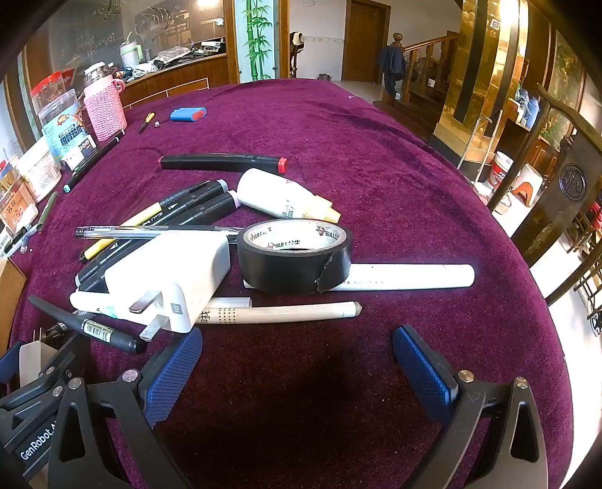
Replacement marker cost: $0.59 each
For this image, determine the depth of the white charger at 169,278. -> Roughly 8.8 cm
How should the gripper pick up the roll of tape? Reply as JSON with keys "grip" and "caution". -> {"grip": "close the jaws gently on opposite outer sides of the roll", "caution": "avoid dragging the pens lying around it"}
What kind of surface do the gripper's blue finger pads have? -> The blue pads have a fine ridged or textured surface.
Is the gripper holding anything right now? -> No, the jaws are open with nothing between them.
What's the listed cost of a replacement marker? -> $0.59 each
how far apart the white tube at 409,276 and the white charger at 169,278 -> Roughly 12.3 cm
